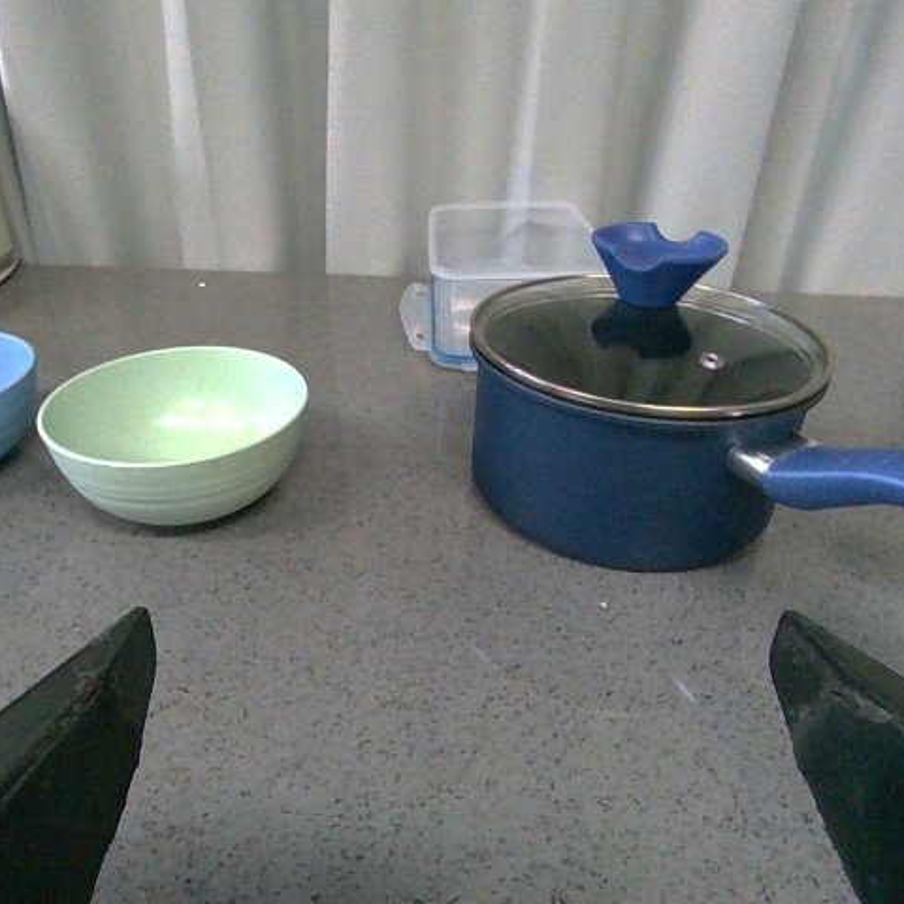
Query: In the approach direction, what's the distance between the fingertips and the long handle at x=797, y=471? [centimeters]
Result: Roughly 16.7 centimeters ahead of the tips.
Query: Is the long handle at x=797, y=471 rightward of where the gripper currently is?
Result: Yep
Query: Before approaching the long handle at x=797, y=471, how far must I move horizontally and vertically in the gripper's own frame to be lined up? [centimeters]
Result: It's 14.6 centimeters right and 7.5 centimeters down in the gripper's frame.
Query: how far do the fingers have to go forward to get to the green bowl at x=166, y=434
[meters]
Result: Roughly 0.302 meters ahead of the tips.
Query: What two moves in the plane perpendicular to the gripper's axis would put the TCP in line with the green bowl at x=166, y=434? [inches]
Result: The sideways and vertical offset from the gripper's axis to the green bowl at x=166, y=434 is 5.3 inches left and 5.2 inches down.
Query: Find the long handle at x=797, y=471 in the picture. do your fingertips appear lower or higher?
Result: The fingertips are lower in the picture.
